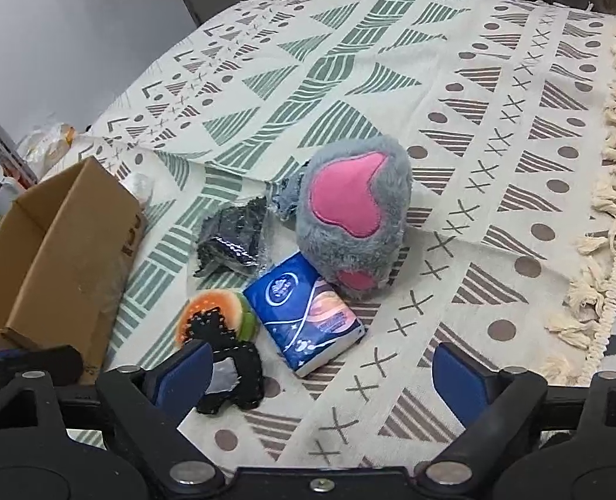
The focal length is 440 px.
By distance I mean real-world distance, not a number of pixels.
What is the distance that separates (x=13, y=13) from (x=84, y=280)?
1.381 metres

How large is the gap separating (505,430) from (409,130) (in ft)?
1.104

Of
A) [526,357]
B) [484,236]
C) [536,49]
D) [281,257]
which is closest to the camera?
[526,357]

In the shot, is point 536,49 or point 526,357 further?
point 536,49

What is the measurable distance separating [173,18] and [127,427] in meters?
1.890

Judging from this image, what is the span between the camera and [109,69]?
4.766ft

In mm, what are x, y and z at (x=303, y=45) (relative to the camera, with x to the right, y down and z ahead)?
(-7, -275, 544)

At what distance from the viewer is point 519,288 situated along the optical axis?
0.810 ft

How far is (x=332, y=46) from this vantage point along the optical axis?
51.5 centimetres

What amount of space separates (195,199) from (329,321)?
8.70 inches

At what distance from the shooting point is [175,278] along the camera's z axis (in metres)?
0.364

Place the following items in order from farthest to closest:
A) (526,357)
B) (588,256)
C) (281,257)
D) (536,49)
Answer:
(536,49)
(281,257)
(588,256)
(526,357)

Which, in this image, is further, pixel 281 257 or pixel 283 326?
pixel 281 257

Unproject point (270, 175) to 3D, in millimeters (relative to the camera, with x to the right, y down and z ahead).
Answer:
(-33, -66, 386)

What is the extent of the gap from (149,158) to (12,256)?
201 millimetres

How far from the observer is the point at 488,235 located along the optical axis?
0.928ft

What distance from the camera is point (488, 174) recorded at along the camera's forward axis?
0.318 meters

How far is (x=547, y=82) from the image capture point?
0.347 meters

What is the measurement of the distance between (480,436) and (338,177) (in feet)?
0.672

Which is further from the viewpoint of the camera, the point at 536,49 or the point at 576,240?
the point at 536,49

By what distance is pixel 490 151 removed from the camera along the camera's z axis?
332mm

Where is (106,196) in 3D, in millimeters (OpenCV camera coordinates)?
(-190, -49, 379)

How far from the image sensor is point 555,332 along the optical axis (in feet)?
0.725
